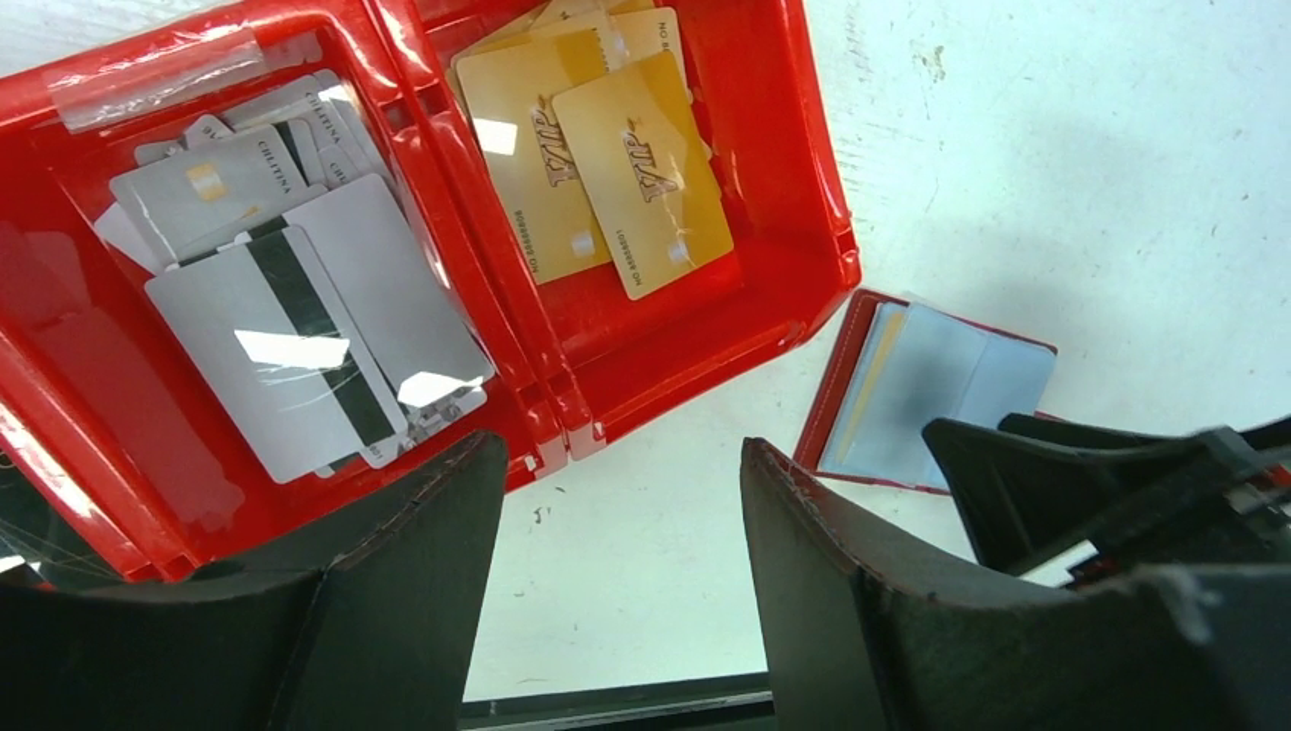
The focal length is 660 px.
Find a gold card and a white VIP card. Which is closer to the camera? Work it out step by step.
Gold card: pixel (624, 114), depth ~ 25.6 cm
White VIP card: pixel (248, 303), depth ~ 22.8 cm
Depths: 22.8 < 25.6
Closer: white VIP card
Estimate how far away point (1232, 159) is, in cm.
40.2
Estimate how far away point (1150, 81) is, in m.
0.360
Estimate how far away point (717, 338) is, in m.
0.278
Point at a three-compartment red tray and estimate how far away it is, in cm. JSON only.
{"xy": [119, 434], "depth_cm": 18.1}
